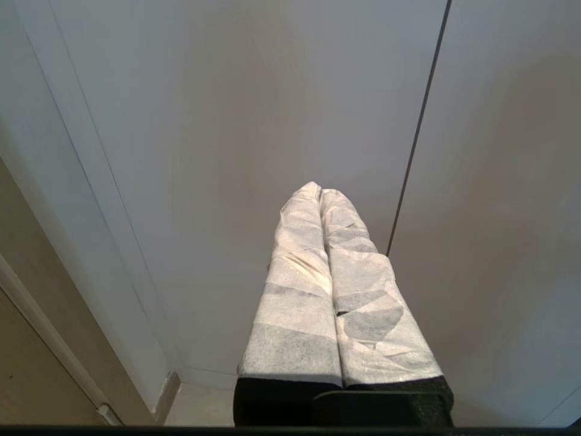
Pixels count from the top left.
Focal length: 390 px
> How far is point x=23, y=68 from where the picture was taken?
The camera is separated from point x=23, y=68 by 0.489 meters.
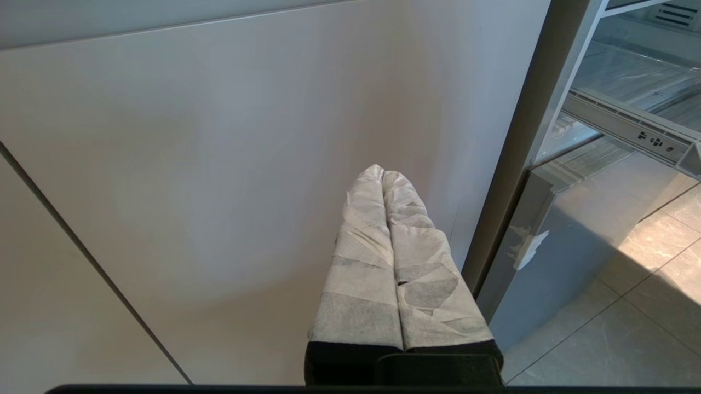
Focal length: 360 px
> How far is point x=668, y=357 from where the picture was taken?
The camera is separated from point x=668, y=357 by 1.153 meters.
